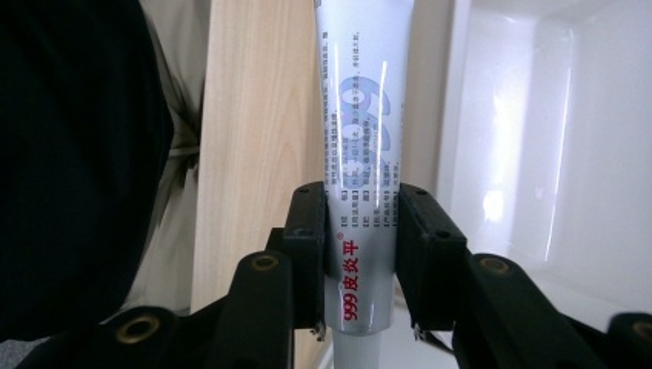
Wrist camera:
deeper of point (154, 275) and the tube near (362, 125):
point (154, 275)
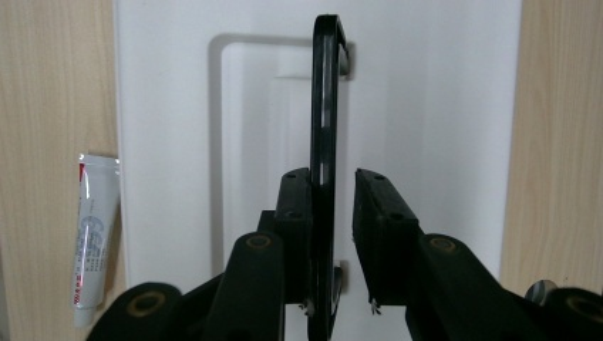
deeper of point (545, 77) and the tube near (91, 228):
point (545, 77)
